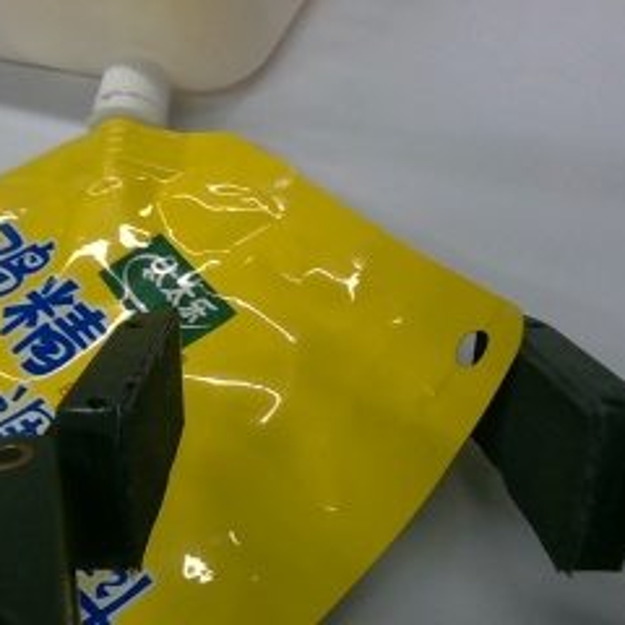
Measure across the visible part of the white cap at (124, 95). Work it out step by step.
Real size ≈ 1.9 cm
Edge pixels: (97, 95), (167, 95)
Size in the image = 167 - 97 = 70 px
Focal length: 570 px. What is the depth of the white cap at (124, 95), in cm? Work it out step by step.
Depth = focal length · real size / size in the image = 570 · 1.9 / 70 = 15.5 cm
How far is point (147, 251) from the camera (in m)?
0.140
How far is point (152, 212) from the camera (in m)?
0.145
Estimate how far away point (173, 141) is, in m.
0.153
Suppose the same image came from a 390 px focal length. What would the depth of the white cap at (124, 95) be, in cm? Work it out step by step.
Depth = focal length · real size / size in the image = 390 · 1.9 / 70 = 10.6 cm
